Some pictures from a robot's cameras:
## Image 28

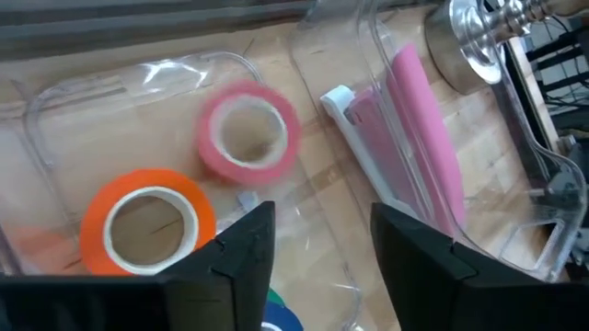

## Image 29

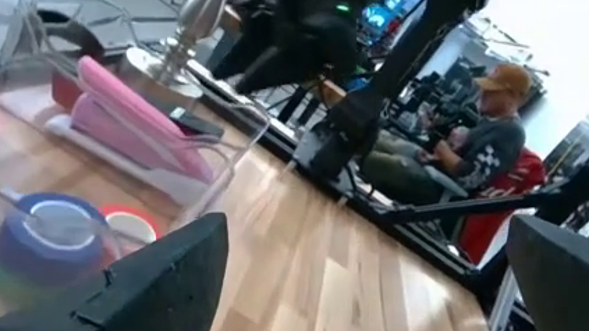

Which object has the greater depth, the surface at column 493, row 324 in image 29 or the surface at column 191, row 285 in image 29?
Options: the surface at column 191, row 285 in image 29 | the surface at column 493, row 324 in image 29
the surface at column 493, row 324 in image 29
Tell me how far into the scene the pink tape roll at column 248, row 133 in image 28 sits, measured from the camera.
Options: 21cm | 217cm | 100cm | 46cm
21cm
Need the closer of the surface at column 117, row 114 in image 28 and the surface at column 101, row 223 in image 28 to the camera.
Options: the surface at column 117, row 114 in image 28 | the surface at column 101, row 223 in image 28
the surface at column 101, row 223 in image 28
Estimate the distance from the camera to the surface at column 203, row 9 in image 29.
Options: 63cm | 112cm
63cm
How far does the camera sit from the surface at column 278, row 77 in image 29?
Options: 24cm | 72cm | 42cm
42cm
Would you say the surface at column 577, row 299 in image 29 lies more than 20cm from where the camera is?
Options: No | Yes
No
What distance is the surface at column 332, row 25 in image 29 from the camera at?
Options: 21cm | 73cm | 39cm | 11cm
39cm
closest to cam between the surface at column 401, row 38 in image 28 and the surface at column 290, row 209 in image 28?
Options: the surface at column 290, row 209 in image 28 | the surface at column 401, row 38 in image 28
the surface at column 290, row 209 in image 28
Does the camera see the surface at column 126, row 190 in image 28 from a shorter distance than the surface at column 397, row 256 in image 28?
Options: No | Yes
No
